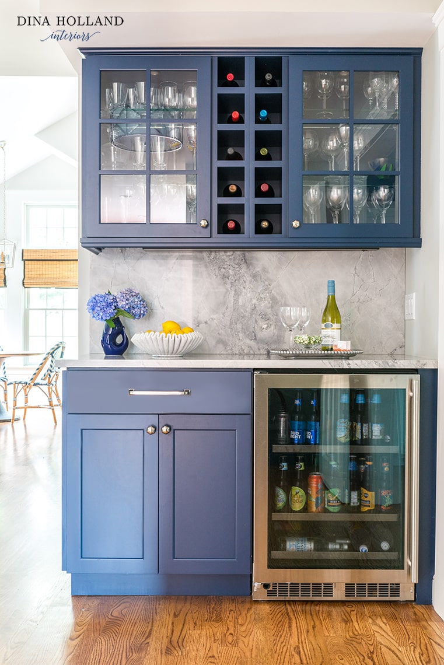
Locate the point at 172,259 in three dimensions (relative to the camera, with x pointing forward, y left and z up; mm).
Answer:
(2695, 252, 374)

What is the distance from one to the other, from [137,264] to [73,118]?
4.55m

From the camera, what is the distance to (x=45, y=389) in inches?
288

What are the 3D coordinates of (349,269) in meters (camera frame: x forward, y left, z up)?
(2.68, -0.65, 0.32)

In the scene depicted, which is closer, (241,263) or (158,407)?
(158,407)

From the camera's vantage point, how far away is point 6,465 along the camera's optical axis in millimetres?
4176

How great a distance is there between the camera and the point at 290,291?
2.68 meters

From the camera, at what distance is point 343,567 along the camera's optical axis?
2.11 meters

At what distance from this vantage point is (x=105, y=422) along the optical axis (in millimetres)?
2125

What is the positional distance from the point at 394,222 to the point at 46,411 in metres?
5.58

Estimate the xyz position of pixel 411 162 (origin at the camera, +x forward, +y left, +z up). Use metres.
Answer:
(2.36, -0.85, 0.77)

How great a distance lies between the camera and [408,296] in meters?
2.61

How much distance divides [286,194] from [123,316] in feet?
3.15

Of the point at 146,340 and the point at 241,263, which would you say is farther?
the point at 241,263

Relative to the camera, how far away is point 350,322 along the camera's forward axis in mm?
2676

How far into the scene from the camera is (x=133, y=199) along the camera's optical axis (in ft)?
7.89

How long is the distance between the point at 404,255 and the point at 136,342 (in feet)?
4.65

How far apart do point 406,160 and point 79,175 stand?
5.01ft

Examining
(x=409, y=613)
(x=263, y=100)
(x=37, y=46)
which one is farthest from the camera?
(x=37, y=46)

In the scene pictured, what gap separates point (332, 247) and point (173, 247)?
74 centimetres

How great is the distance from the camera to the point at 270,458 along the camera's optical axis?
2109 mm

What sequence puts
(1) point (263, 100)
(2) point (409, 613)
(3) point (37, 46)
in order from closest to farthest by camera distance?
(2) point (409, 613), (1) point (263, 100), (3) point (37, 46)
